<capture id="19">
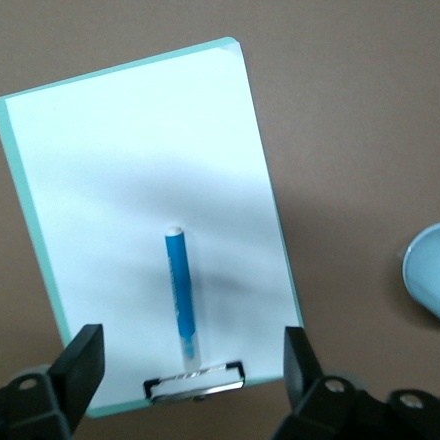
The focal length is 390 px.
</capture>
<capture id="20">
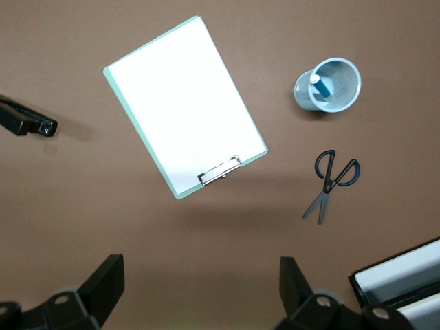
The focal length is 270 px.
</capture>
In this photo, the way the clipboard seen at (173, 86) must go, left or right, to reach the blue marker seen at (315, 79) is right.
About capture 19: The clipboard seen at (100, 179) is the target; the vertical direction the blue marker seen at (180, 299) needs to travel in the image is up.
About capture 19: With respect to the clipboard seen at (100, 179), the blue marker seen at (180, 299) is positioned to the right in the frame.
